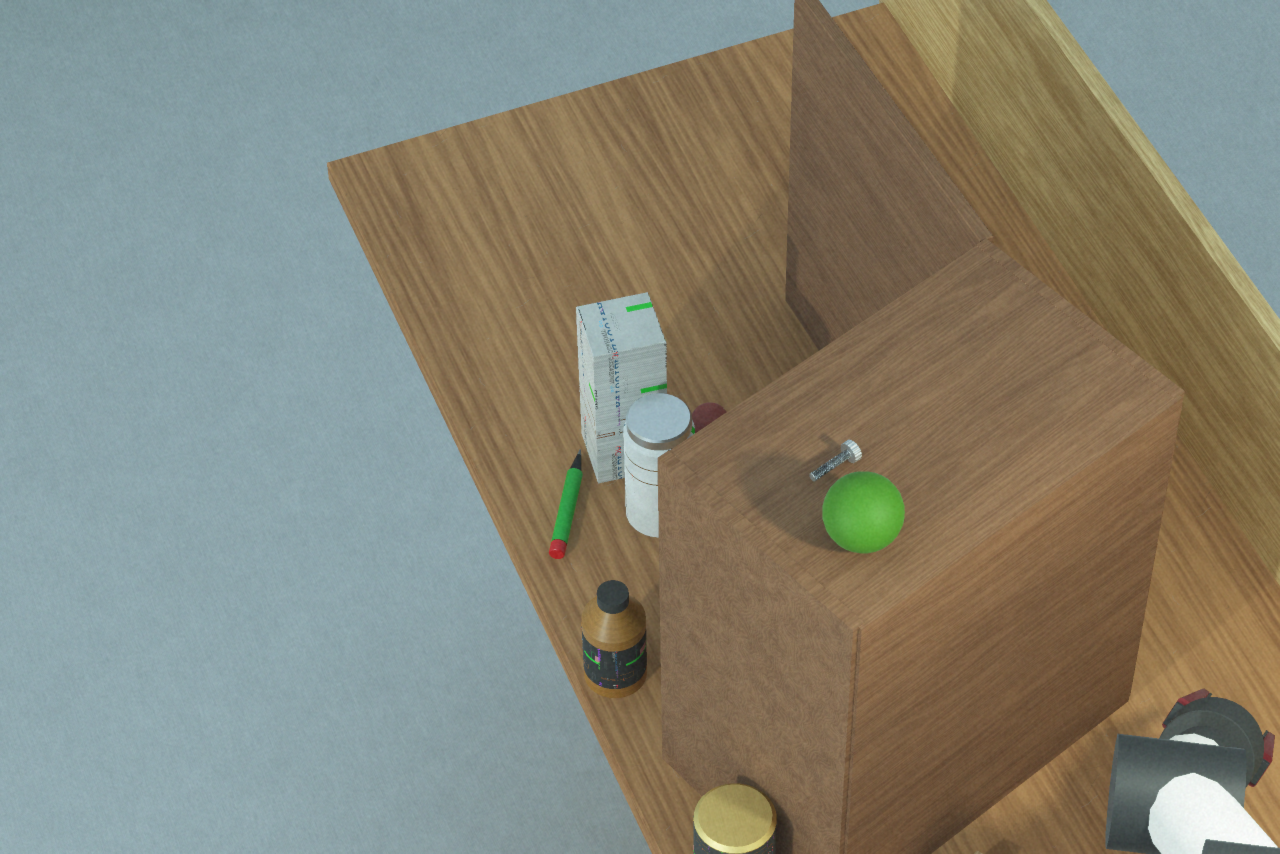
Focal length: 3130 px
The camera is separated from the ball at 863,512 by 250 centimeters.
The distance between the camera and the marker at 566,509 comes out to 313 centimeters.
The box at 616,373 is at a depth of 306 centimeters.
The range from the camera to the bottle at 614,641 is 294 centimeters.
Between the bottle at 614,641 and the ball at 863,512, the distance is 50 centimeters.
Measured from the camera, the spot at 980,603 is 263 centimeters away.
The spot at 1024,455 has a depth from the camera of 262 centimeters.
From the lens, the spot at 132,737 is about 389 centimeters away.
